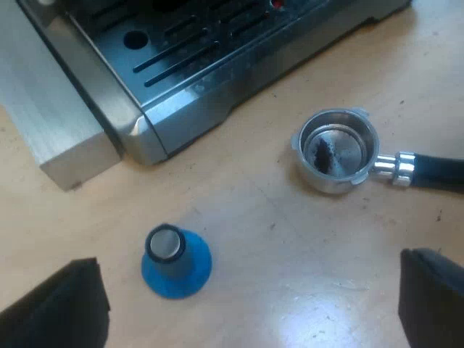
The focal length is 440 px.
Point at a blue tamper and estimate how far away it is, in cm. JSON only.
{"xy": [175, 261], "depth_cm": 26.1}
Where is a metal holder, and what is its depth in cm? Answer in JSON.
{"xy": [338, 150], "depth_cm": 34.0}
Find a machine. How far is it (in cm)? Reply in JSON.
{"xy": [188, 94], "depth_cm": 32.0}
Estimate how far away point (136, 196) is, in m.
0.35
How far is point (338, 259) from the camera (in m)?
0.33
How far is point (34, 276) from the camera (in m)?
0.32
